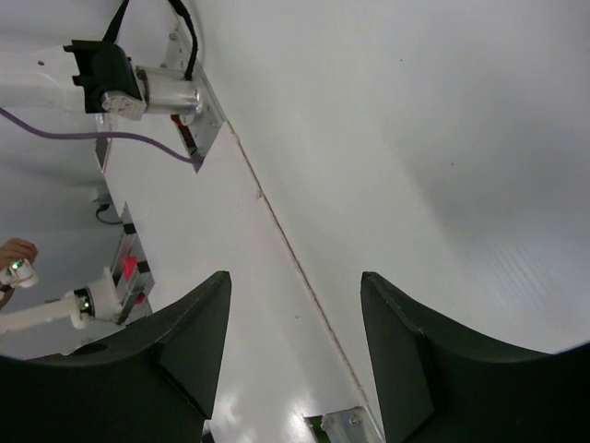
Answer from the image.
Point column 438, row 64 closer than point column 103, row 218?
Answer: yes
Point column 318, row 197 closer than point column 432, row 44?
Answer: no
Point column 487, row 180 closer than point column 400, row 351?
Answer: no
Give the 3D distance separating point column 547, row 297 and point column 318, row 197. Reply in plain English.
Answer: Approximately 23.2 cm.
